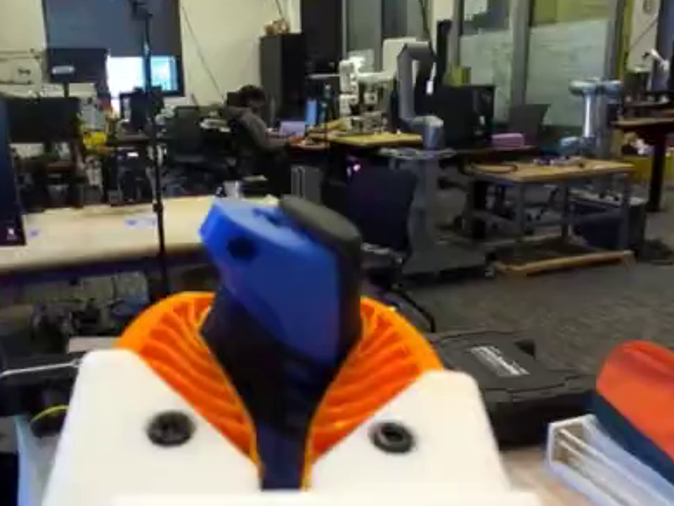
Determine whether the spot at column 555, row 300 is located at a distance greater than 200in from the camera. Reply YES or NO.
NO

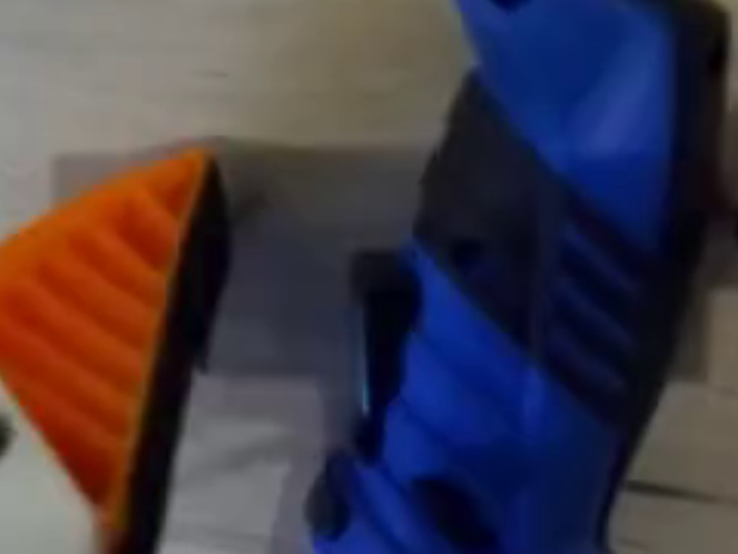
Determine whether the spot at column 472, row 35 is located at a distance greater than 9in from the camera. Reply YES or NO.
NO

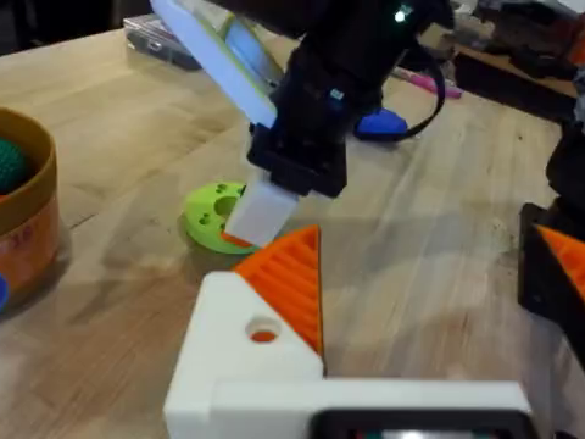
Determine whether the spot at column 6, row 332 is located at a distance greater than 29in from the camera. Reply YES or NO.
NO

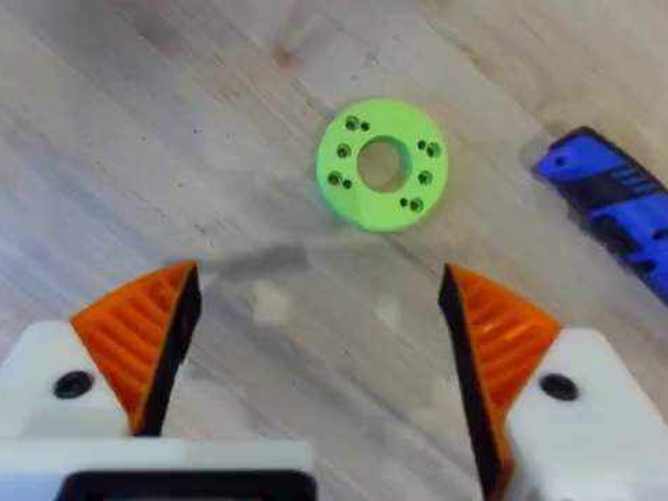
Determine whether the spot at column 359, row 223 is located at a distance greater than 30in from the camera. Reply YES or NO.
NO

